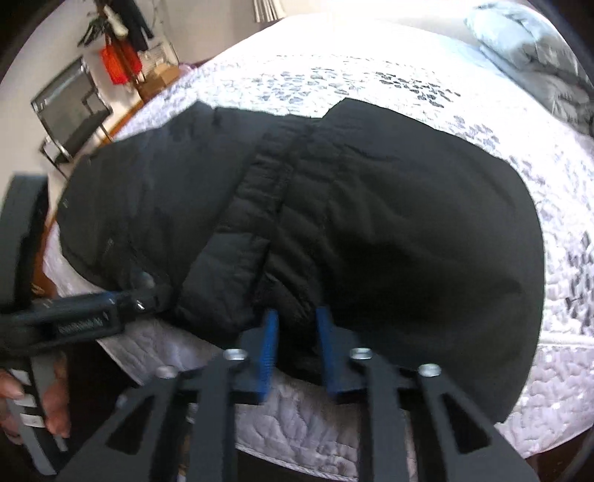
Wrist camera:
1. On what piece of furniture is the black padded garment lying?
On a bed
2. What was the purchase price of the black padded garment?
The photograph does not show the price of the garment, so it cannot be determined.
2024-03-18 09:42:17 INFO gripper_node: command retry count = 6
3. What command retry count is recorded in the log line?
The recorded command retry count is 6.
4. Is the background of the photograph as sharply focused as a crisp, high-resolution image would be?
No, the background appears soft and somewhat blurred.
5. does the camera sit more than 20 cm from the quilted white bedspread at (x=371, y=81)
Yes
